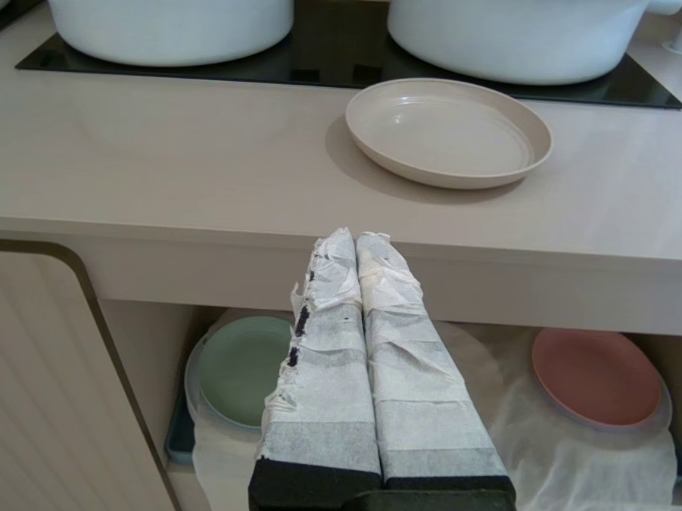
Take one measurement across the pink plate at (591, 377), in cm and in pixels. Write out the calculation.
Real size ≈ 19.8 cm
Endpoints: (534, 374), (664, 382)
Apparent size = √((664 − 534)² + (382 − 374)²) = 130 px
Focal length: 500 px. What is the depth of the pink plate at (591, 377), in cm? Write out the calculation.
Distance from the camera = focal length × real size / apparent size = 500 × 19.8 / 130 = 76.2 cm
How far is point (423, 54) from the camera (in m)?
0.619
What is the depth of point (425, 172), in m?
0.419
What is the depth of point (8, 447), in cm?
66.2
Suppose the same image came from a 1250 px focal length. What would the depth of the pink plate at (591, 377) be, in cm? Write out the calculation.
Distance from the camera = focal length × real size / apparent size = 1250 × 19.8 / 130 = 190.4 cm
